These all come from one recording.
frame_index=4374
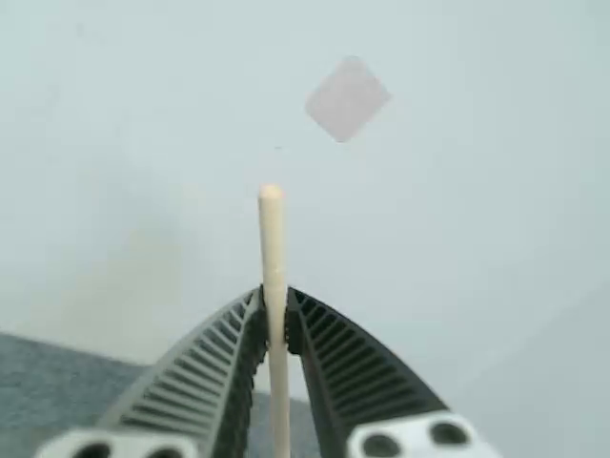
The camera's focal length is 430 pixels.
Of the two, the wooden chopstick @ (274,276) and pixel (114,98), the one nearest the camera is the wooden chopstick @ (274,276).
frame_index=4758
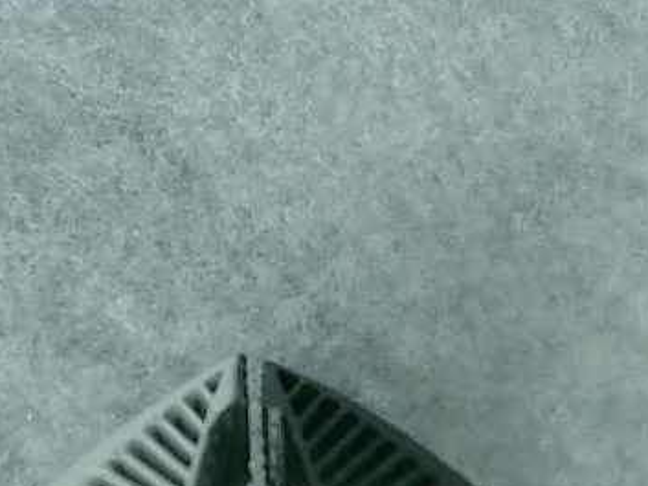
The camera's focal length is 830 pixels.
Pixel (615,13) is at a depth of 21.0cm.
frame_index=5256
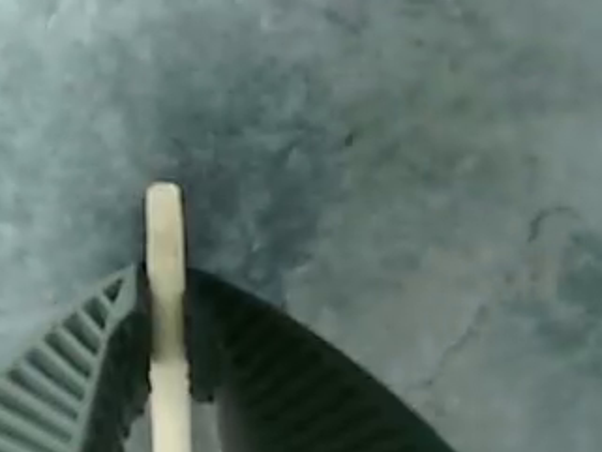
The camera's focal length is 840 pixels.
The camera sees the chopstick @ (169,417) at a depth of 12.3cm.
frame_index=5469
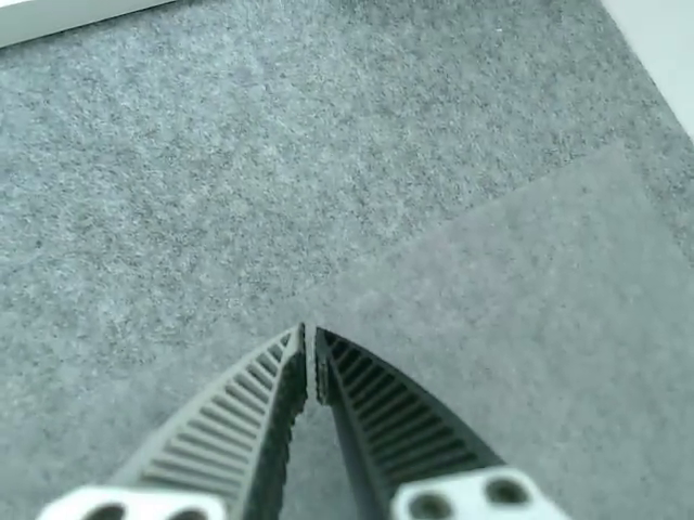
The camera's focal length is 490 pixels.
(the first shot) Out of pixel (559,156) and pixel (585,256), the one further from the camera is pixel (585,256).
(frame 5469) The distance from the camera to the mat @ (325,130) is 25.0cm.
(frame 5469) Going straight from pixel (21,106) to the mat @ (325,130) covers 13.2cm.
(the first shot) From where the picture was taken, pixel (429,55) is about 36.4cm away.
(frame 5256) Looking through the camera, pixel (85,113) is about 10.5cm away.
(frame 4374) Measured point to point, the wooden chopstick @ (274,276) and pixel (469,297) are 53.7cm apart.
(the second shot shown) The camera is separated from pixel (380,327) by 18.4cm.
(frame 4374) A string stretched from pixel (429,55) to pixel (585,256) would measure 42.2cm.
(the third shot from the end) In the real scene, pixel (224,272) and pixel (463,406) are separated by 6.2cm, point to point.
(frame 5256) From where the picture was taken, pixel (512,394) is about 13.6cm away.
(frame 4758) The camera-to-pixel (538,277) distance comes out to 19.7cm.
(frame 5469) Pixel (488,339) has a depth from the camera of 24.9cm.
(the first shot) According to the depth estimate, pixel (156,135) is 34.6cm from the camera.
